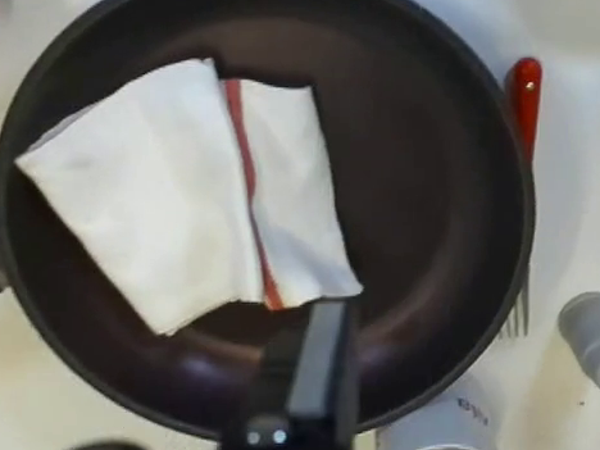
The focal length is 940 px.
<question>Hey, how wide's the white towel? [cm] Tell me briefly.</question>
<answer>15.9 centimeters or so.</answer>
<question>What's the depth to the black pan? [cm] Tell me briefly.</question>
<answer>Looks like 54.8 centimeters.</answer>
